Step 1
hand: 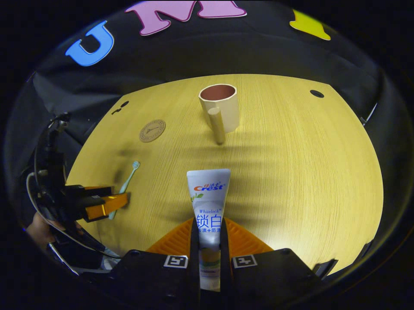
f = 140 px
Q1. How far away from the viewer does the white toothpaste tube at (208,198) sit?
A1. That's 12.7 centimeters.

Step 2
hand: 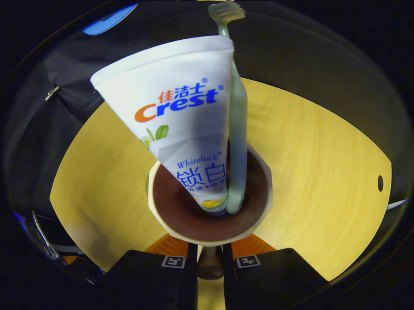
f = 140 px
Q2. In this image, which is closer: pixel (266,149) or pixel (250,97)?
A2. Pixel (266,149) is the nearer one.

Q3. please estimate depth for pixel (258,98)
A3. I'd say 30.4 centimeters.

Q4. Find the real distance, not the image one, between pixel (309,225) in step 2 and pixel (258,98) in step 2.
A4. That's roughly 33.8 centimeters.

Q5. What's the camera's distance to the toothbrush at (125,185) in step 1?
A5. I'd estimate 30.0 centimeters.

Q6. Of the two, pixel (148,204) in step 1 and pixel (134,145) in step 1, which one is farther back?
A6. The more distant is pixel (134,145) in step 1.

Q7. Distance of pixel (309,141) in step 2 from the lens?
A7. 23.7 centimeters or so.

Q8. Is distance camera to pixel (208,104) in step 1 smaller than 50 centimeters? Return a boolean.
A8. true

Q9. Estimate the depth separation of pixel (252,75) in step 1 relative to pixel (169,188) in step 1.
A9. I'd say 19.1 centimeters.

